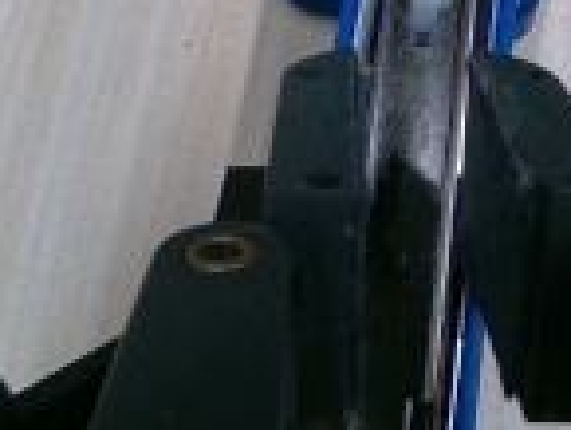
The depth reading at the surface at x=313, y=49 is 15.1 centimeters.
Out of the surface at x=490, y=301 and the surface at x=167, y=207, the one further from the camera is the surface at x=167, y=207.
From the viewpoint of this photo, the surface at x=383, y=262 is 9.5 centimeters away.
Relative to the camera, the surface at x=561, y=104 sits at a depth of 8.8 centimeters.
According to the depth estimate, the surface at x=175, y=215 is 14.3 centimeters from the camera.
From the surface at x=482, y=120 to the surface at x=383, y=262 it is 1.9 centimeters.
